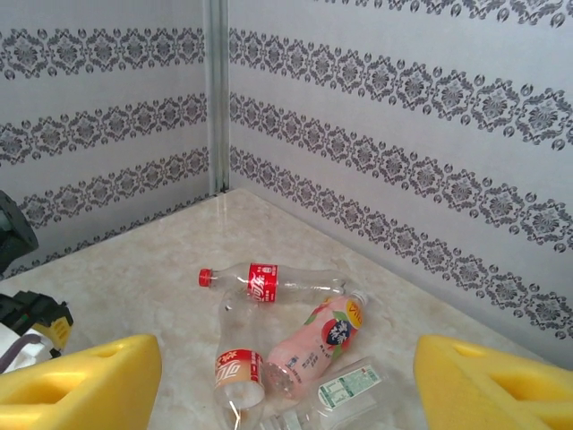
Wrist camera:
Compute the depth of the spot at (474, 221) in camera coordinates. 56.0 centimeters
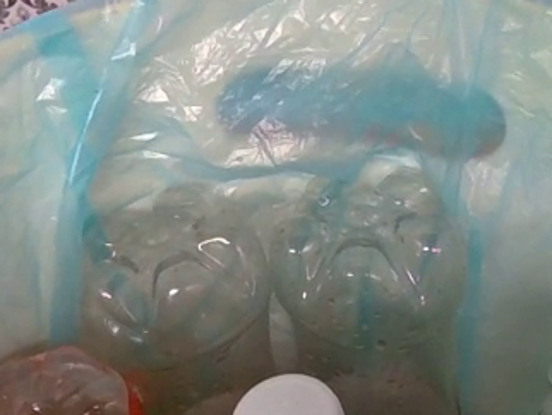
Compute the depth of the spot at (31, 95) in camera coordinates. 18.2 centimeters
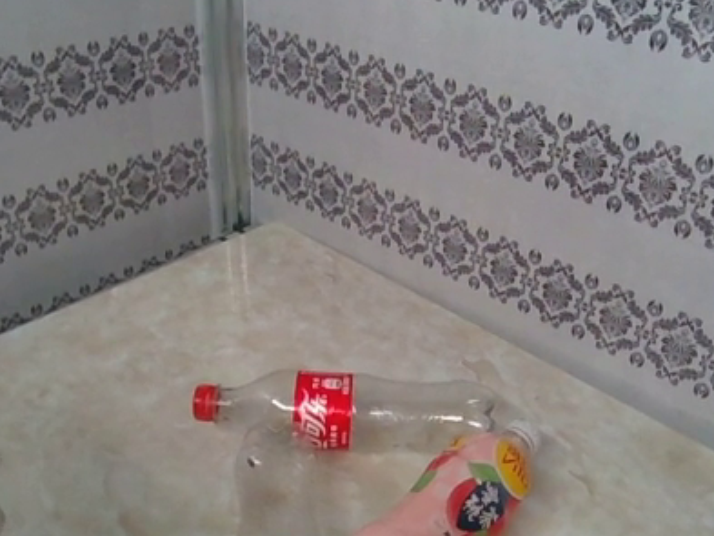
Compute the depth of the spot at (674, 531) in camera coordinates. 52.7 centimeters
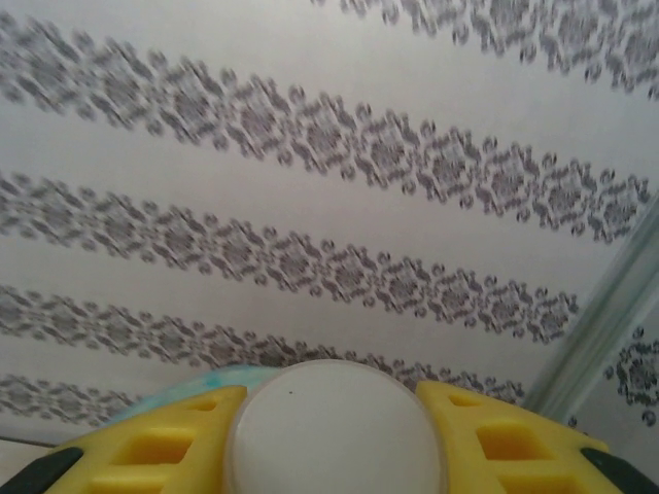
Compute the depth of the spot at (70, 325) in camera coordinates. 45.7 centimeters
